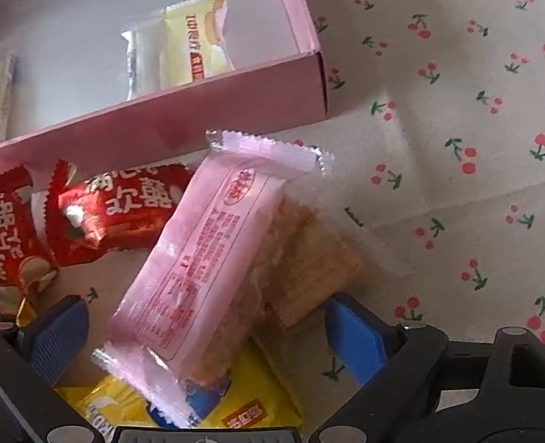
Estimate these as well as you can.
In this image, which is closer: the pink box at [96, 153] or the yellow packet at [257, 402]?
yellow packet

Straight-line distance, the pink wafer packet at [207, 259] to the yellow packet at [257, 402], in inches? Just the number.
2.1

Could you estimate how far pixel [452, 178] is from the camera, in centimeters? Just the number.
18.9

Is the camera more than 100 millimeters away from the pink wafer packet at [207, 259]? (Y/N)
Y

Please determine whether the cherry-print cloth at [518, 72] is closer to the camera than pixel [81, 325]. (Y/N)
N

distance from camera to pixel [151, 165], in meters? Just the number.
0.219

